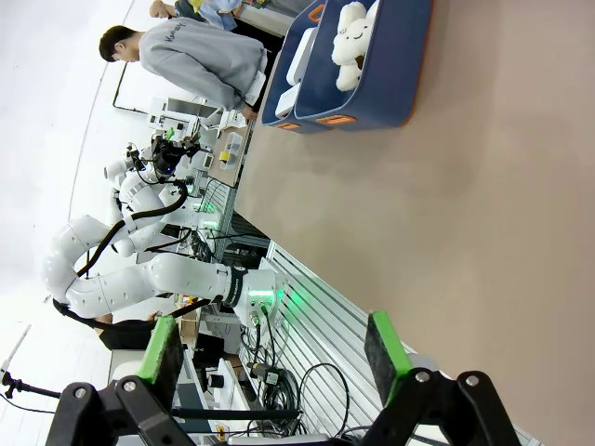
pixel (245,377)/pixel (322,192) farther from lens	Pixel (245,377).
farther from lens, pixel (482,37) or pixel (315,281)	Pixel (315,281).
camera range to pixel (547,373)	0.204 m.
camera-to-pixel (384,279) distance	0.422 m.
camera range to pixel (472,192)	0.318 m.
